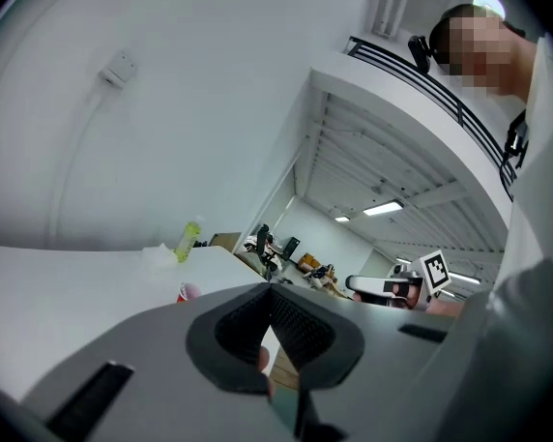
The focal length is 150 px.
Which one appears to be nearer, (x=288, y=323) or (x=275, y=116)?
(x=288, y=323)

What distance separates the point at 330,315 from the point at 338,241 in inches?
205.32

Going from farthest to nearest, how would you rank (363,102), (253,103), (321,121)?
1. (321,121)
2. (363,102)
3. (253,103)

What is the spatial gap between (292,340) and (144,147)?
1.959 ft

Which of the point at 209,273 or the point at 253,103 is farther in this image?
the point at 253,103

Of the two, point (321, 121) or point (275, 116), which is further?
point (321, 121)

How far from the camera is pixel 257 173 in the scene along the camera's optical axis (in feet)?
4.124

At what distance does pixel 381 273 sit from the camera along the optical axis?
4.795 m

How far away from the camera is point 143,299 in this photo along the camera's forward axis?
0.279 meters

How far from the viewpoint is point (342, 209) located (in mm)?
4383

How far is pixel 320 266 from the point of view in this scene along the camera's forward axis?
15.507 feet

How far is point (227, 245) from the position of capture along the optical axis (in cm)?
153.3

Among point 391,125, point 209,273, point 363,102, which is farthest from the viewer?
point 391,125

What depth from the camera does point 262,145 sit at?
3.381ft

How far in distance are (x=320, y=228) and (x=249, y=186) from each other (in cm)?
397.0

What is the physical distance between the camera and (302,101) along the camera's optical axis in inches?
43.69

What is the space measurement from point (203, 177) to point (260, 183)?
81.6 centimetres

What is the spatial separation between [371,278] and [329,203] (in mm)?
4710

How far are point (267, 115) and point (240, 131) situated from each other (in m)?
0.271

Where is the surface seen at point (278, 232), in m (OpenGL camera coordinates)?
(0.081, -0.388, -4.836)

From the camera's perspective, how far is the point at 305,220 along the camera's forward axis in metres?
4.796

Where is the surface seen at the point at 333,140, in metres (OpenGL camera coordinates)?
(0.874, 1.218, -1.981)

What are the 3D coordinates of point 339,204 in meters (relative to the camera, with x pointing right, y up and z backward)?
(1.916, 0.488, -4.216)
